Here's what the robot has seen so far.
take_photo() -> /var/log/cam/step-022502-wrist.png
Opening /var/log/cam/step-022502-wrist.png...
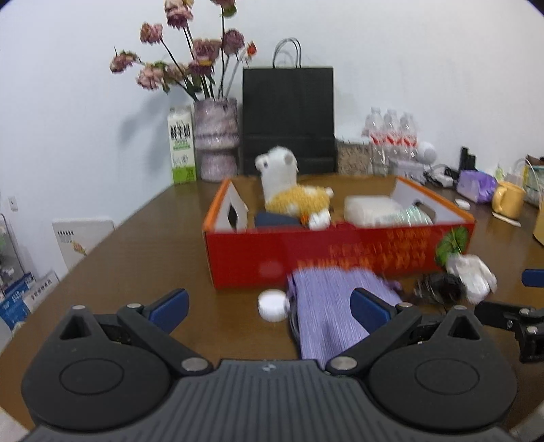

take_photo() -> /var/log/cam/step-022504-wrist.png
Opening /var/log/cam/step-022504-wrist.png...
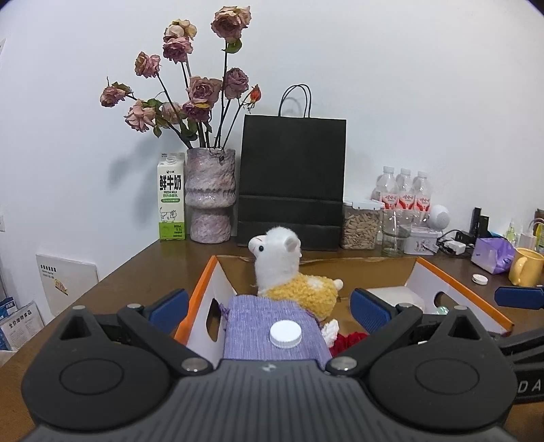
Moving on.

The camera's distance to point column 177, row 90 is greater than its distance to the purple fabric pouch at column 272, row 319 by 40 centimeters.
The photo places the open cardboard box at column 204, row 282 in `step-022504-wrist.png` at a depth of 27 centimeters.
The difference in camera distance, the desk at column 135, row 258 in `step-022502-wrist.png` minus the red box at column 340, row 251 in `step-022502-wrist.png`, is 9 centimeters.
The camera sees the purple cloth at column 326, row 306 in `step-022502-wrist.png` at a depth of 21 centimeters.
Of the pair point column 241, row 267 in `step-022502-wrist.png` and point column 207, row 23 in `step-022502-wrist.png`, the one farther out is point column 207, row 23 in `step-022502-wrist.png`.
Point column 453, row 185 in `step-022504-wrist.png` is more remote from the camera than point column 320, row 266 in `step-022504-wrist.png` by 32 centimeters.
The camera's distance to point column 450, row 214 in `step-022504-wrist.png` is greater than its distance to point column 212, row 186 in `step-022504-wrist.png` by 11 centimeters.
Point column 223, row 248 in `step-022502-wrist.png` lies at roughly 24 centimeters from the camera.
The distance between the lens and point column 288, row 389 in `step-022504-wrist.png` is 5 centimeters.
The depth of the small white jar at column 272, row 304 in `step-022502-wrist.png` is 23 centimeters.
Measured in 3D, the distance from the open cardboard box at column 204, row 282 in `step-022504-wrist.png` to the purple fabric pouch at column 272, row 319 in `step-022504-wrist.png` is 9 centimeters.
